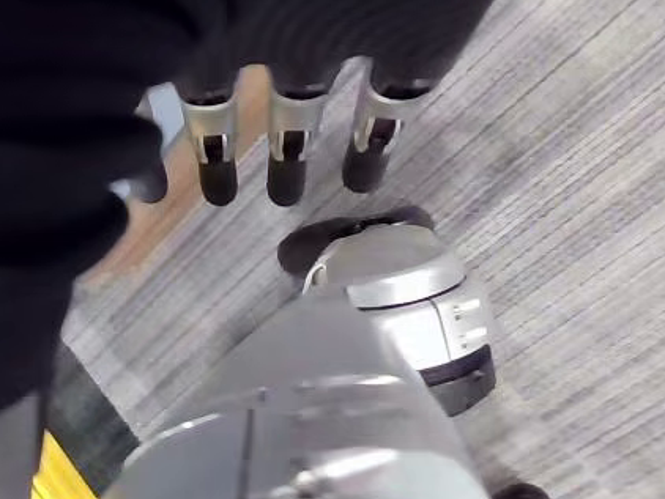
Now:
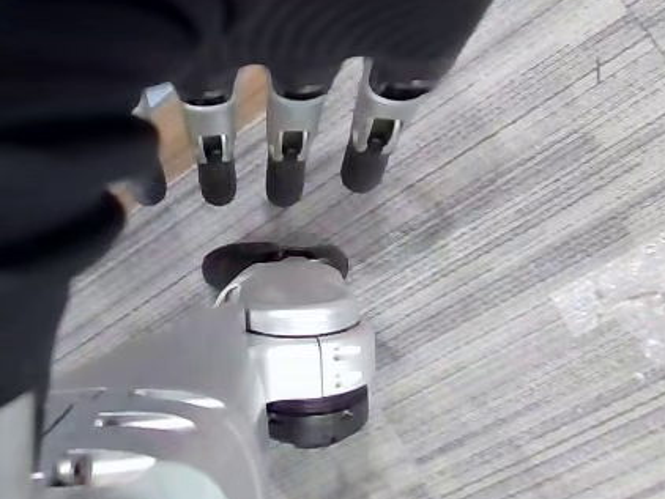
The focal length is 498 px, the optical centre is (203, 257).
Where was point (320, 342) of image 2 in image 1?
[435, 304]
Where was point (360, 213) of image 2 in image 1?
[435, 165]
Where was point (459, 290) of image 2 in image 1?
[563, 228]
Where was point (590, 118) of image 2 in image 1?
out of view
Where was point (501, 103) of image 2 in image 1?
[579, 15]
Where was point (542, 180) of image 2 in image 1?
[641, 91]
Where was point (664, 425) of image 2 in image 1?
out of view
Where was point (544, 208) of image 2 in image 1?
[648, 122]
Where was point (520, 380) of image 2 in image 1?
[649, 314]
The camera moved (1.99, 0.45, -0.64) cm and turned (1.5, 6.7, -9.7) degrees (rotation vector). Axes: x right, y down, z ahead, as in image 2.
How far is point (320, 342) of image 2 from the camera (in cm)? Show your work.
Same point in image 1: (435, 304)
Lens distortion: small
Without the rotation = (435, 304) rotated by (-1.5, -6.7, 9.7) degrees = (357, 347)
Parallax in x = 357 − 320 = 37 px
Pixels from centre = 357 − 203 = 154 px
Depth = (focal length × move right − pixels from centre × move ahead) ÷ parallax = (498 × 1.99 − 154 × (-0.64)) ÷ 37 = (991.02 − (-98.56)) ÷ 37 = 1089.58 ÷ 37 = 29.4 cm
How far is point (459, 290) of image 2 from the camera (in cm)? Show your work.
Same point in image 1: (563, 228)
Lens distortion: small
Without the rotation = (563, 228) rotated by (-1.5, -6.7, 9.7) degrees = (480, 295)
Parallax in x = 480 − 459 = 21 px
Pixels from centre = 480 − 203 = 277 px
Depth = (focal length × move right − pixels from centre × move ahead) ÷ parallax = (498 × 1.99 − 277 × (-0.64)) ÷ 21 = (991.02 − (-177.28)) ÷ 21 = 1168.3 ÷ 21 = 55.6 cm
